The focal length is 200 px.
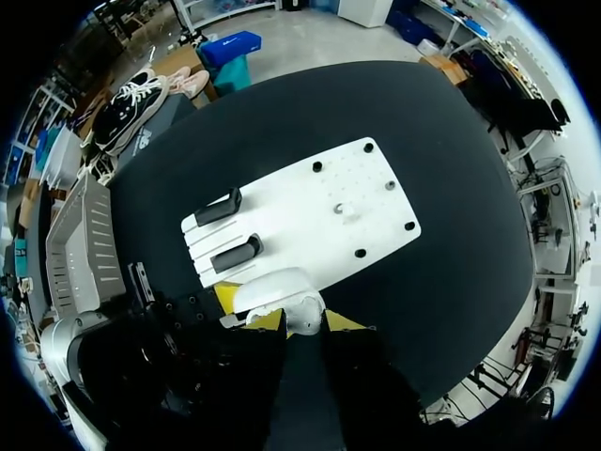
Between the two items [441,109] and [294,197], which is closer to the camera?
[294,197]

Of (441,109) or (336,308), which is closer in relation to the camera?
(336,308)

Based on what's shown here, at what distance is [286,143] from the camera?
25.6cm

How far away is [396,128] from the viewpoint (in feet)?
0.866

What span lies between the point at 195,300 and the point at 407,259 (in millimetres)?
252

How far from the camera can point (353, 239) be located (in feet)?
0.789

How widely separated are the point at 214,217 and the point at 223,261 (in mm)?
54

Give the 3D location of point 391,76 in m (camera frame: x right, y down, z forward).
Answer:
(0.177, -0.326, 0.278)

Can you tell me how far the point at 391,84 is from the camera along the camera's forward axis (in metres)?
0.275

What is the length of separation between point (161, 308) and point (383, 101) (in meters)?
0.409

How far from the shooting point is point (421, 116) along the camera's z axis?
0.269 m

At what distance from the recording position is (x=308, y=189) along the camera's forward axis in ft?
0.800

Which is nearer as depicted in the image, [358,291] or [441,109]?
[358,291]

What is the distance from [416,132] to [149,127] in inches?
26.70

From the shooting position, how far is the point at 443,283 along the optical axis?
247 millimetres

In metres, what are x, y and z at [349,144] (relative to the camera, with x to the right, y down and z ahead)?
(0.063, -0.128, 0.251)

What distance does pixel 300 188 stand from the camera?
244mm

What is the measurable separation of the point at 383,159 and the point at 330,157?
78 mm

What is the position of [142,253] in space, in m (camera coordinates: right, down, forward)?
(-0.261, 0.028, 0.239)

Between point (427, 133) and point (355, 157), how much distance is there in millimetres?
165

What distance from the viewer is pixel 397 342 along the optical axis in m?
0.240
